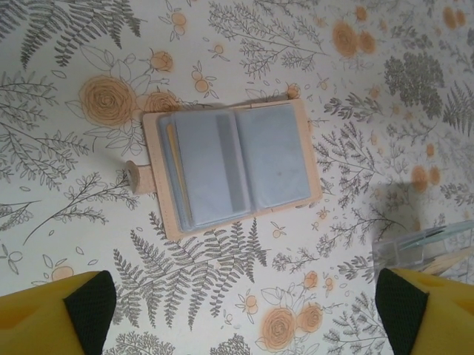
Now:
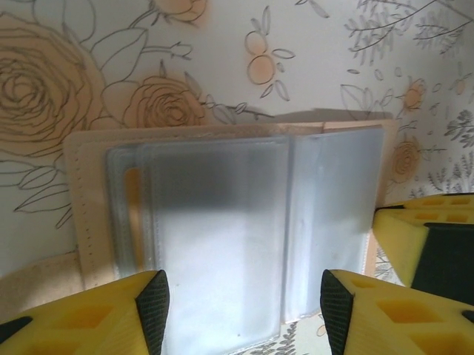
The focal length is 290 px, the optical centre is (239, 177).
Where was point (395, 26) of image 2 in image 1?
[268, 60]
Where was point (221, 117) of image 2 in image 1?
[187, 107]
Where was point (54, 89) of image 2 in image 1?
[118, 99]
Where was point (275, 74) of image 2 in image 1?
[209, 87]
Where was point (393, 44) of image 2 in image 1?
[270, 68]
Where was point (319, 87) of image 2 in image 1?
[233, 91]
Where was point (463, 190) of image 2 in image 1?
[355, 146]
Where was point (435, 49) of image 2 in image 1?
[298, 68]
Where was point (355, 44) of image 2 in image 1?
[247, 70]
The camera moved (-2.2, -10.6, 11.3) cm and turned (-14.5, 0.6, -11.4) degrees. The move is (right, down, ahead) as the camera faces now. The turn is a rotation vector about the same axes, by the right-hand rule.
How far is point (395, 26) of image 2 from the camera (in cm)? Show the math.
Same point in image 1: (268, 60)
Lens distortion: small
Without the rotation = (268, 60) rotated by (14.5, -0.6, 11.4) degrees = (303, -27)
Parallax in x = 303 - 395 = -92 px
Pixels from centre = 303 - 239 = 64 px
Depth = (focal length × move right - pixels from centre × move ahead) / parallax = (290 × (-2.2) - 64 × 11.3) / (-92) = (-638 - 723.2) / (-92) = -1361.2 / (-92) = 14.8 cm
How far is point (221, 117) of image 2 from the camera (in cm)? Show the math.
Same point in image 1: (187, 107)
Lens distortion: small
Without the rotation = (187, 107) rotated by (14.5, -0.6, 11.4) degrees = (202, 12)
Parallax in y = 12 - 117 = -105 px
Pixels from centre = 12 - 177 = -165 px
Depth = (focal length × move down - pixels from centre × move ahead) / parallax = (290 × (-10.6) - (-165) × 11.3) / (-105) = (-3074 - (-1864.5)) / (-105) = -1209.5 / (-105) = 11.5 cm
